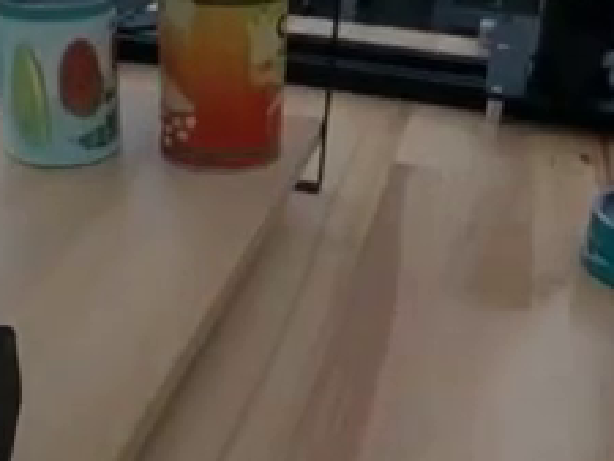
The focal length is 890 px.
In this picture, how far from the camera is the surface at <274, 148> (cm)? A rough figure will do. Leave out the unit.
47
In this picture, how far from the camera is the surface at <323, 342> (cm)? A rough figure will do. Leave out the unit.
41
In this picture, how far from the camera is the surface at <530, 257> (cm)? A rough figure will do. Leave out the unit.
50
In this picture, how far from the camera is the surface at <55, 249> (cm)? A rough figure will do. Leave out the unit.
39
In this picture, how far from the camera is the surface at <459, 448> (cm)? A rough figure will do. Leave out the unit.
36
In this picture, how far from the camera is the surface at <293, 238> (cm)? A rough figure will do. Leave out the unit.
50
